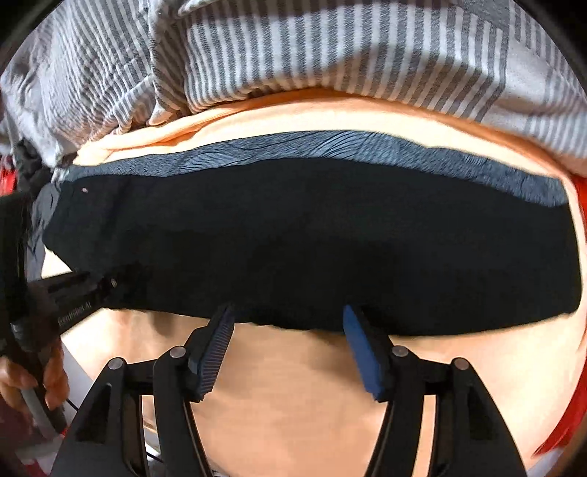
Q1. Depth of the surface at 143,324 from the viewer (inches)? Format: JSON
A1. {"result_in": 6.4}

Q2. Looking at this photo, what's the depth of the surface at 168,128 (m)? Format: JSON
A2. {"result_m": 0.260}

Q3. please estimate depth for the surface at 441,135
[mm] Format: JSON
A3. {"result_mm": 163}

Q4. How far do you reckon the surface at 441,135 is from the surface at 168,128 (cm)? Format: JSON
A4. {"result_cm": 34.2}

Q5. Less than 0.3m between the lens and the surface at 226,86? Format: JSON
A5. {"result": true}

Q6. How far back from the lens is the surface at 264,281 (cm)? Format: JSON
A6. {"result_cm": 16.3}

